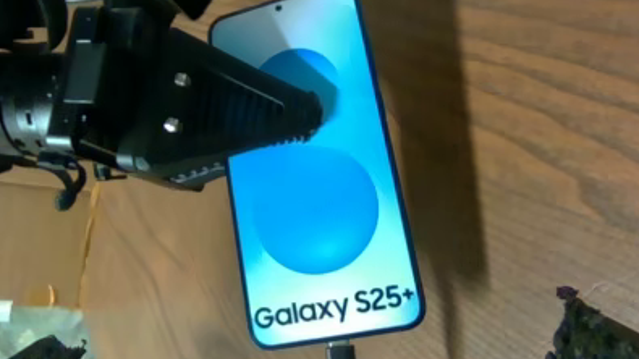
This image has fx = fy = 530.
Question: Distance from camera to pixel x=524, y=342: does it exceed 10 cm?
Answer: Yep.

Question: Estimate depth: pixel x=67, y=102. (in centimeters)
Answer: 20.7

Question: Find the depth of pixel x=410, y=351. (in centimeters)
Answer: 24.9

Question: Find the distance between pixel x=410, y=351 and pixel x=60, y=18. (in centimeters)
Answer: 24.1

Question: Which of pixel x=60, y=18 or pixel x=380, y=306 is the shorter distance from the camera?
Answer: pixel x=380, y=306

Question: At what distance from the camera does pixel x=332, y=209 appear? (in centimeters)
Answer: 22.0

Question: What distance separates pixel x=586, y=60 from the camera? (in centimeters)
Answer: 19.6

